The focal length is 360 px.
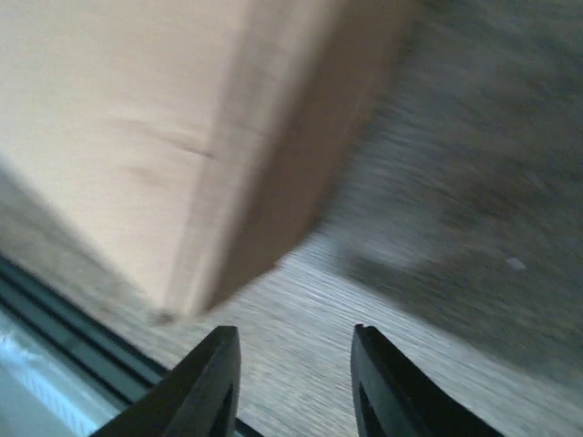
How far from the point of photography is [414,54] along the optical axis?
86 mm

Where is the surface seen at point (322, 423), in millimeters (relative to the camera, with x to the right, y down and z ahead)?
(13, 82, 141)

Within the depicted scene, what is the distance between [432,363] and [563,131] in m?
0.073

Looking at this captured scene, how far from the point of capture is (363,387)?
85 mm

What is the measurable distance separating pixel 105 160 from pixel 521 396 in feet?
0.406

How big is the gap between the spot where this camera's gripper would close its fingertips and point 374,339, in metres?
0.023

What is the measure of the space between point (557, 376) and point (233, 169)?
98mm

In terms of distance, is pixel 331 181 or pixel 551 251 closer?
pixel 551 251

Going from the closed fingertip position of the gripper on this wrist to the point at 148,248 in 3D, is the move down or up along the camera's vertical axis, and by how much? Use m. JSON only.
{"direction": "up", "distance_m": 0.027}

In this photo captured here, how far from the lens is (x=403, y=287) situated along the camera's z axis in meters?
0.106

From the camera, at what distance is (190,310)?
8.1 cm

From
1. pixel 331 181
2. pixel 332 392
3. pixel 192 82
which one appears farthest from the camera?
pixel 332 392

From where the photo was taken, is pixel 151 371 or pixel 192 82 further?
pixel 151 371

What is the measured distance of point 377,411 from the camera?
0.241 ft

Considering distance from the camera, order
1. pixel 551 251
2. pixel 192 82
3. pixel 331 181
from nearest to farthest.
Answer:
pixel 192 82 → pixel 551 251 → pixel 331 181

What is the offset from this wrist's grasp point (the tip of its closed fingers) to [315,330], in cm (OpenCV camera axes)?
(0.8, 0.6, 3.4)

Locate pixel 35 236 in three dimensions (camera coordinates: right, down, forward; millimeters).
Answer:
(-161, 11, 223)

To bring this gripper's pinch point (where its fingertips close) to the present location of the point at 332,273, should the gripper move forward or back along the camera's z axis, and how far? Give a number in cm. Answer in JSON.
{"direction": "forward", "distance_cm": 2.2}

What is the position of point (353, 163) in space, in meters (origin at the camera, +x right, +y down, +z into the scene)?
(0.018, -0.016, 0.102)

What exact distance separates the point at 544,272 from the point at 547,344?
0.066 feet

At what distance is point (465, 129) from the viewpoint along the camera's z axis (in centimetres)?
8.6

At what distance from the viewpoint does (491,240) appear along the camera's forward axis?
90 millimetres

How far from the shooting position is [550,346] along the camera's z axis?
0.090m

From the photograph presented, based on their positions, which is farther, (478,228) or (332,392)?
(332,392)

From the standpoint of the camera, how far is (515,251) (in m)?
0.088

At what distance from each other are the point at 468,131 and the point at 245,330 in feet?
0.363
